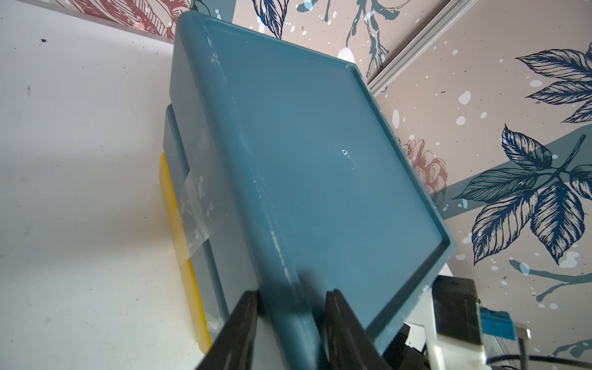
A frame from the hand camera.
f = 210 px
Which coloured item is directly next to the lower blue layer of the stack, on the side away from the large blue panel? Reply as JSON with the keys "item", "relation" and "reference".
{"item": "yellow layer", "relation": "next to", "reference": "lower blue layer"}
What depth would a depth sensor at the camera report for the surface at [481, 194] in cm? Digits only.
60.3
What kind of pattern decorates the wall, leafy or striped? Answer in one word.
Leafy
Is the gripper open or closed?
Slightly open
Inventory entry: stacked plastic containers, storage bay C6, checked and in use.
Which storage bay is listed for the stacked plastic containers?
Bay C6
